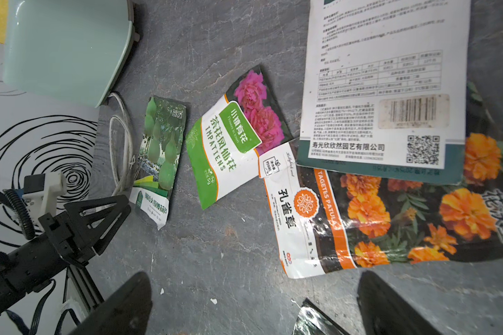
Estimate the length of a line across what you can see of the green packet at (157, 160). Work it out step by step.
Physical size ~ 17.3 cm
Edges: (147, 214), (169, 100)
Apparent size = sqrt((169 - 147)**2 + (214 - 100)**2) = 116 px
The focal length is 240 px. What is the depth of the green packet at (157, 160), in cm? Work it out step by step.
Distance from the camera = focal length * physical size / apparent size = 240 * 17.3 / 116 = 35.8 cm
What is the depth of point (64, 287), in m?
0.64
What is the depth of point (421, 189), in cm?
15.9
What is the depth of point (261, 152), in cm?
24.5
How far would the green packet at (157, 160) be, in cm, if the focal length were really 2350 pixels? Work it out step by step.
Distance from the camera = focal length * physical size / apparent size = 2350 * 17.3 / 116 = 350.5 cm
